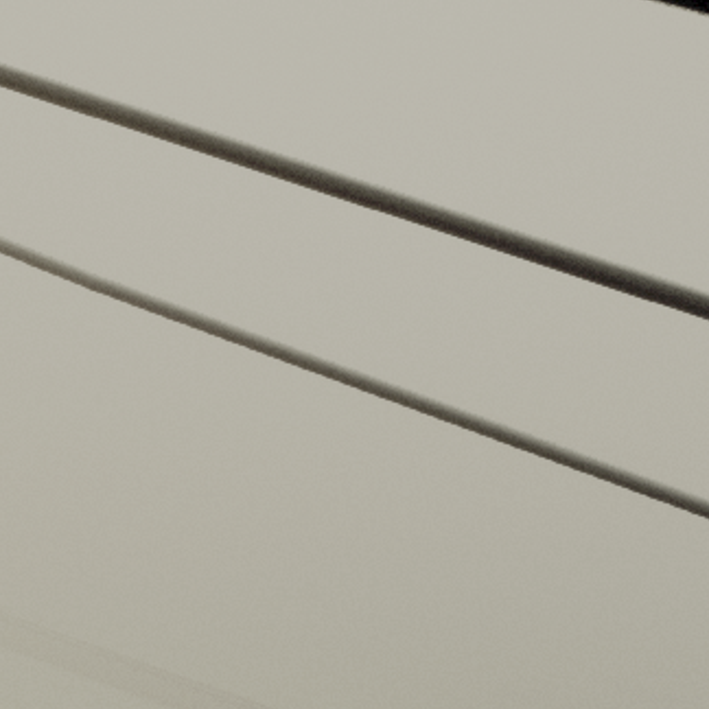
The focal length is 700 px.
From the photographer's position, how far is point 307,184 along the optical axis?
2.03 meters

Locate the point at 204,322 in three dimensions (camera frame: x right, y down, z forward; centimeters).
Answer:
(-69, -16, 331)

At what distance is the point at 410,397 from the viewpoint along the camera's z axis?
10.2 ft

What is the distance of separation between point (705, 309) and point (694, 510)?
1.44 meters

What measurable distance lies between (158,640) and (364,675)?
2765cm

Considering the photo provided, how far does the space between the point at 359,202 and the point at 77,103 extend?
3.07 feet

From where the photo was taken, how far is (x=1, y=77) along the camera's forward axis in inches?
87.0

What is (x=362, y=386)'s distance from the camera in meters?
3.17

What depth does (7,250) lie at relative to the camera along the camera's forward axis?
3.52 m

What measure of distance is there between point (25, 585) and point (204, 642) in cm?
1716
